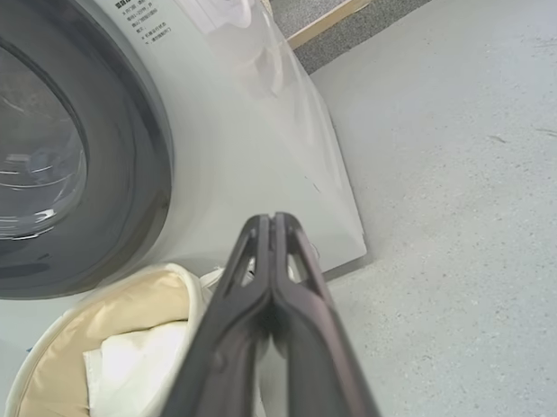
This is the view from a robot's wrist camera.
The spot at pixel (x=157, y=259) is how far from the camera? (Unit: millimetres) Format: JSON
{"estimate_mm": 620}
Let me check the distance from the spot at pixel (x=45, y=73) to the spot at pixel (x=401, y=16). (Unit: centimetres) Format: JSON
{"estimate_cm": 91.1}
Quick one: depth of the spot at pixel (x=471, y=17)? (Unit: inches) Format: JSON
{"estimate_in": 36.2}
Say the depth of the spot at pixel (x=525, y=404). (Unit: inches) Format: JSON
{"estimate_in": 18.0}
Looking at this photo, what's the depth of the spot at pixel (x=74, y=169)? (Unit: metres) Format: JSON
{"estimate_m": 0.528}
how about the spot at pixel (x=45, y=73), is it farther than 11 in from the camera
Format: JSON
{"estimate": true}
